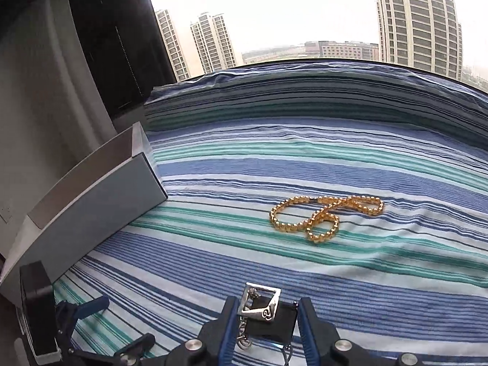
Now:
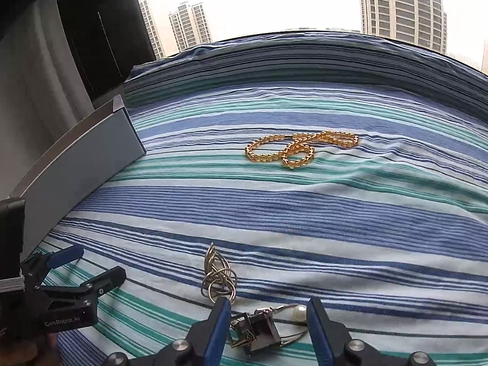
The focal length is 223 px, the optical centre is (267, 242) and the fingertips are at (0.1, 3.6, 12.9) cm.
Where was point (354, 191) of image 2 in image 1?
[374, 274]
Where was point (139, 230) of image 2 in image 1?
[166, 295]
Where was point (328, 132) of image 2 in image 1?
[354, 198]
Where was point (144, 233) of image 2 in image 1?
[170, 299]
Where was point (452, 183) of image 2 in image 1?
[471, 258]
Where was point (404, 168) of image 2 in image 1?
[425, 245]
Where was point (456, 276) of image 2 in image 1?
[454, 360]
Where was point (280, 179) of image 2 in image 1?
[304, 256]
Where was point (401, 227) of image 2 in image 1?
[413, 314]
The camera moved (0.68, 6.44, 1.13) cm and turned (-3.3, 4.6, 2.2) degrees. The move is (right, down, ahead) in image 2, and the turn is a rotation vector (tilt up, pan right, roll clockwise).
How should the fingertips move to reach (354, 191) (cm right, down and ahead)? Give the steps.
In image 1: (374, 274)
Lens distortion: too large to triangulate
Estimated depth ≈ 19.7 cm
Right of the camera ≈ 8.2 cm
Down from the camera ≈ -4.9 cm
From the fingertips = (right, down, depth) - fingertips = (8.2, -4.9, 19.7) - (0.1, 3.6, 12.9) = (8.1, -8.5, 6.8) cm
Between the fingers? no
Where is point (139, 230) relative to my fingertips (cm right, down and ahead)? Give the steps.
In image 1: (166, 295)
Lens distortion: too large to triangulate
Estimated depth ≈ 21.3 cm
Right of the camera ≈ -13.9 cm
Down from the camera ≈ -1.3 cm
From the fingertips = (right, down, depth) - fingertips = (-13.9, -1.3, 21.3) - (0.1, 3.6, 12.9) = (-14.0, -4.9, 8.4) cm
Between the fingers? no
